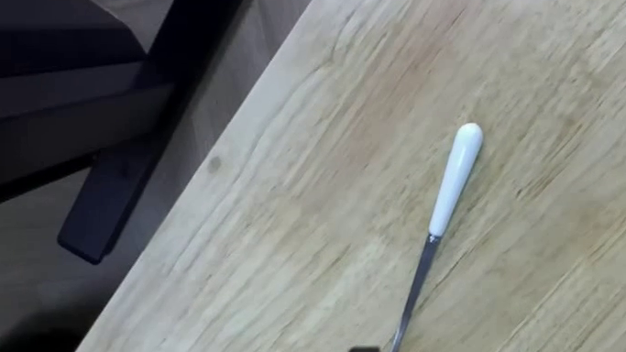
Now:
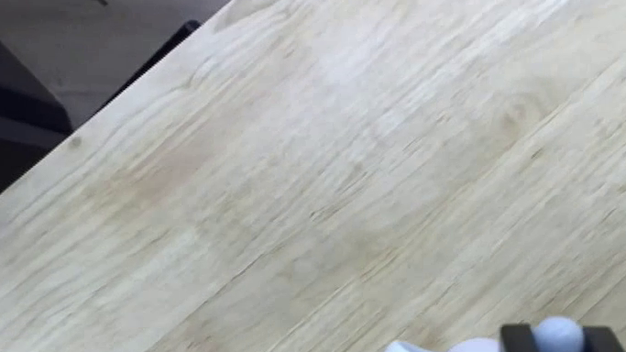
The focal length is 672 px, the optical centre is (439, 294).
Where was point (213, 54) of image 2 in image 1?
[354, 9]
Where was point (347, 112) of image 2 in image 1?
[546, 47]
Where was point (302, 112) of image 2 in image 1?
[486, 61]
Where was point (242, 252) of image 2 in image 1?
[440, 255]
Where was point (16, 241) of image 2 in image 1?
[183, 291]
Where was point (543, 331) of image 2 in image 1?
moved
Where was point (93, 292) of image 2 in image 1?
[282, 331]
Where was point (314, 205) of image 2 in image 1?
[520, 181]
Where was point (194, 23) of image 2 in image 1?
out of view
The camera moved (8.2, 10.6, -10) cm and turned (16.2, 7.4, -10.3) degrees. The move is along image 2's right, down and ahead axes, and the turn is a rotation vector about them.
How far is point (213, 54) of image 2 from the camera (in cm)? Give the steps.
In image 1: (354, 9)
Lens distortion: small
With the camera's turn undone = (354, 9) rotated by (-16.2, -7.4, 10.3) degrees = (307, 193)
Parallax in y = 193 - 54 = 139 px
Pixels from centre = 193 - 294 = -101 px
Depth = (focal length × move down - pixels from centre × move ahead) / parallax = (672 × 10.6 - (-101) × (-10)) / 139 = (7123.2 - 1010) / 139 = 6113.2 / 139 = 44.0 cm
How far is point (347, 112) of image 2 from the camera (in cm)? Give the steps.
In image 1: (546, 47)
Lens distortion: small
With the camera's turn undone = (546, 47) rotated by (-16.2, -7.4, 10.3) degrees = (478, 262)
Parallax in y = 262 - 112 = 150 px
Pixels from centre = 262 - 294 = -32 px
Depth = (focal length × move down - pixels from centre × move ahead) / parallax = (672 × 10.6 - (-32) × (-10)) / 150 = (7123.2 - 320) / 150 = 6803.2 / 150 = 45.4 cm
